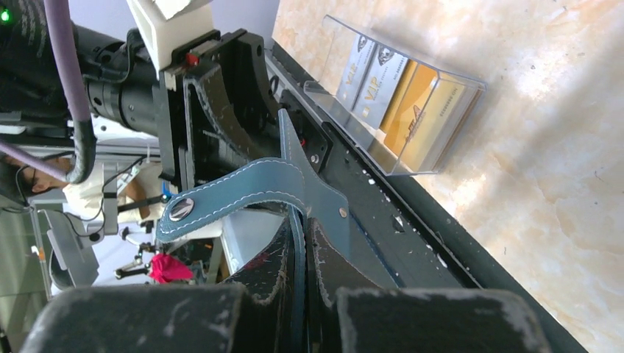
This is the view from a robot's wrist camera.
[request] closest to cam between point <344, 63> and the teal card holder at <242, 195>?
[reply] The teal card holder at <242, 195>
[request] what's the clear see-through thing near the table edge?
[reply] an open plastic box
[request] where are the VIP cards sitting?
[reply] They're in the clear plastic box on the table.
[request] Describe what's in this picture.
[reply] A gripper is at a blue stitched leather item with metal snaps, beside a marble-look table holding a clear box of silver and gold cards, with robot equipment in the background.
